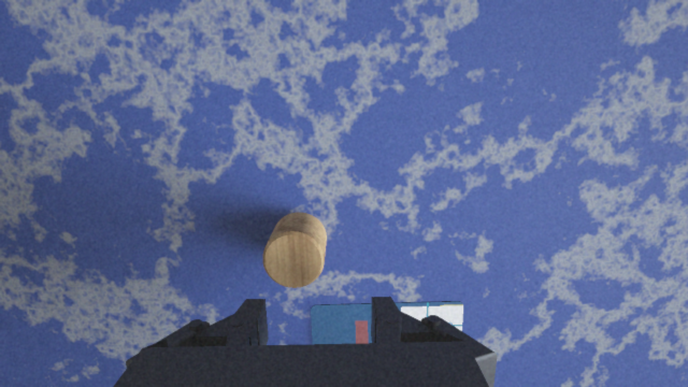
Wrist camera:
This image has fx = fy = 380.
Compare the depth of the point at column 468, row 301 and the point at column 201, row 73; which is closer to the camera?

The point at column 201, row 73

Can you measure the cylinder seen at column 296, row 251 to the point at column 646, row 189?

7 inches

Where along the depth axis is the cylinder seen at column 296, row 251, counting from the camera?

7 inches

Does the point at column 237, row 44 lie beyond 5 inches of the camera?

Yes

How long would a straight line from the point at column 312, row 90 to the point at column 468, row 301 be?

6 inches

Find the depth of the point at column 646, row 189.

8 inches

